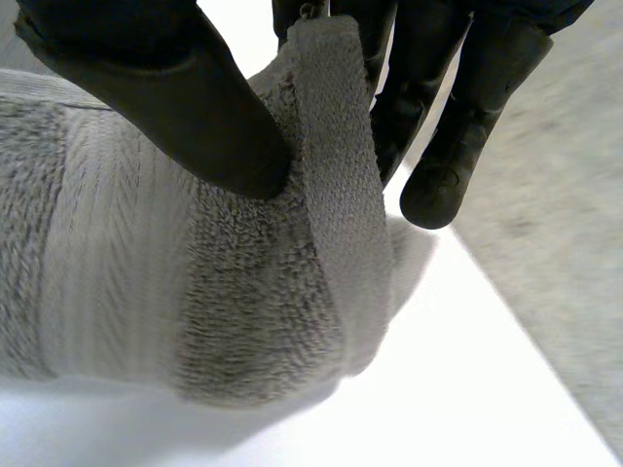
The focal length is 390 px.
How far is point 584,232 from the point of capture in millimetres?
426

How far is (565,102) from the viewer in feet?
1.414

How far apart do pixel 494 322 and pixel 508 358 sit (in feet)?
0.148

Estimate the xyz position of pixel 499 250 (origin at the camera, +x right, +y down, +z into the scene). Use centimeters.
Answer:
(24.3, 2.6, 48.4)

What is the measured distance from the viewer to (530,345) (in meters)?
0.468

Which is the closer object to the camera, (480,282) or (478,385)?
(478,385)

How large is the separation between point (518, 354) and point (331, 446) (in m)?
0.330

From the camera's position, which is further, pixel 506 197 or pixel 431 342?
pixel 506 197

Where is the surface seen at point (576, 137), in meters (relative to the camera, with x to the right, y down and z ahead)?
(0.301, -0.104, 0.426)

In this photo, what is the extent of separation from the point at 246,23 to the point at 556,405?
616 mm

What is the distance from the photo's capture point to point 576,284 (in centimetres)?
43.4

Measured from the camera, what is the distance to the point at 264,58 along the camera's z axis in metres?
0.499

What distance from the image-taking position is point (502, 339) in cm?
43.7

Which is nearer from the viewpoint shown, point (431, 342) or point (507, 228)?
point (431, 342)

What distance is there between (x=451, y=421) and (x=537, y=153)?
0.331 m

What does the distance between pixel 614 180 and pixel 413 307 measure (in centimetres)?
27.1

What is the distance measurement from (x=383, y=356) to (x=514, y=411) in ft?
0.586

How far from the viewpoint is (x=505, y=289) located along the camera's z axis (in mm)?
482

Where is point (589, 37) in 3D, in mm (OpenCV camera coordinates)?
(306, -210, 413)

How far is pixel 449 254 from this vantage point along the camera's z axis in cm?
46.1

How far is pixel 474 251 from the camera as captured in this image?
50.3 cm
